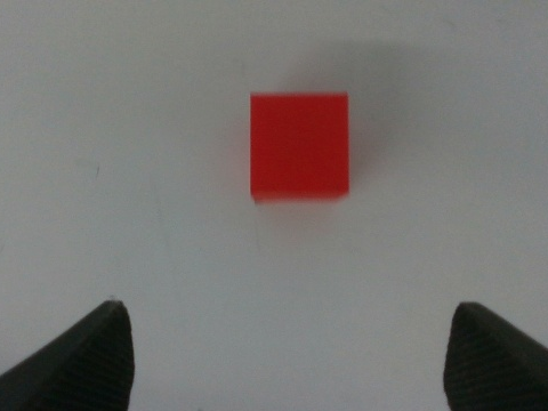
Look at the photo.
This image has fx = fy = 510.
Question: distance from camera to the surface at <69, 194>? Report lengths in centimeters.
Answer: approx. 30.4 centimeters

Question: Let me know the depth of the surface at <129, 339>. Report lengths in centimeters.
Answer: approx. 11.7 centimeters

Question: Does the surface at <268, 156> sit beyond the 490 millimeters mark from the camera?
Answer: no

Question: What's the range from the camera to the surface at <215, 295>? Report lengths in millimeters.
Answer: approx. 301 millimeters

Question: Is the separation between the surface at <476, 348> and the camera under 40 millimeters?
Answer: no

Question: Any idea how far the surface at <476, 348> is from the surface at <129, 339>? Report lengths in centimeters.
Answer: approx. 7.4 centimeters

